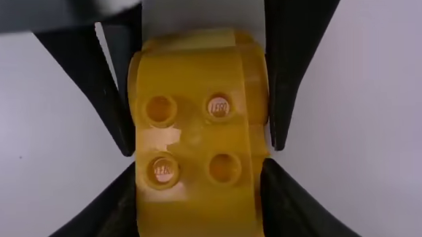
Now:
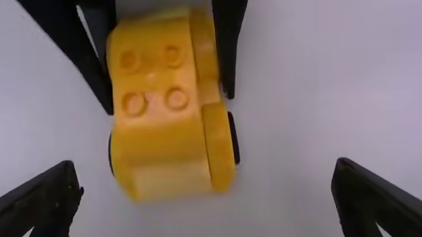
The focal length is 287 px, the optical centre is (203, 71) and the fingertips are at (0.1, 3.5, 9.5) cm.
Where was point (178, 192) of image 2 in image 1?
out of view
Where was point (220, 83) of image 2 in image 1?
[266, 126]
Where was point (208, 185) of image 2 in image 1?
out of view
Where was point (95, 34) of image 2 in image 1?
[115, 58]
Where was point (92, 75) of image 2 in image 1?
[108, 109]
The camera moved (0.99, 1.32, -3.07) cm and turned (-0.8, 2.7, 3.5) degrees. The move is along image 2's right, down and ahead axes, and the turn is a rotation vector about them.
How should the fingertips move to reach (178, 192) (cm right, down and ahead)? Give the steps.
In image 1: out of view, so can't triangulate
Depth by eye ≈ 12.8 cm
Right of the camera = (x - centre x) × depth / focal length = (178 - 203) × 12.8 / 287 = -1.1 cm
Down from the camera = (y - centre y) × depth / focal length = (192 - 71) × 12.8 / 287 = 5.4 cm
From the fingertips = (right, down, depth) - fingertips = (-1.1, 5.4, 12.8) - (0.1, 3.5, 9.5) = (-1.2, 1.9, 3.3) cm
Is that point where the fingertips would close? no
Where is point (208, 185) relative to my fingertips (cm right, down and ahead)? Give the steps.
In image 1: out of view, so can't triangulate
Depth by eye ≈ 12.7 cm
Right of the camera = (x - centre x) × depth / focal length = (208 - 203) × 12.7 / 287 = 0.2 cm
Down from the camera = (y - centre y) × depth / focal length = (185 - 71) × 12.7 / 287 = 5.0 cm
From the fingertips = (right, down, depth) - fingertips = (0.2, 5.0, 12.7) - (0.1, 3.5, 9.5) = (0.1, 1.5, 3.2) cm
Is that point where the fingertips would close? no
